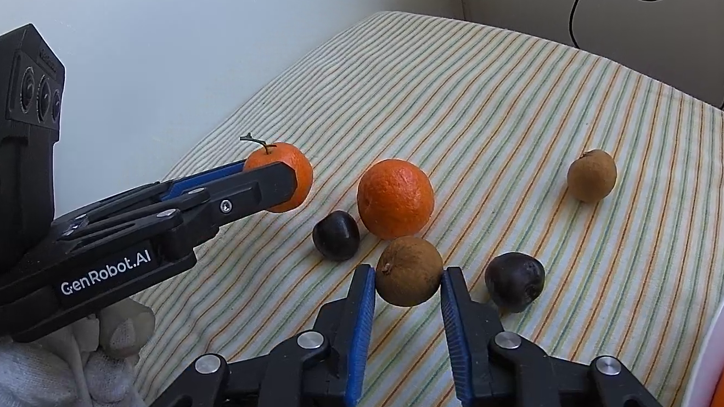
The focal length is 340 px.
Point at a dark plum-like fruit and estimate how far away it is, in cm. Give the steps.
Location: (336, 235)
Edges: (323, 218), (353, 256)
Size in the image = sqrt((353 - 323)**2 + (256 - 218)**2) = 48 px
Actual size ~ 2.5 cm
Depth = focal length * actual size / size in the image = 340 * 2.5 / 48 = 17.7 cm
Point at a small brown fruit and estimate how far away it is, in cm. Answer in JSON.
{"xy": [409, 271], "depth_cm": 11.0}
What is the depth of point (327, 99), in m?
0.27
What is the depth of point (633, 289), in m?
0.12
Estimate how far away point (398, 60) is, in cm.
27.7
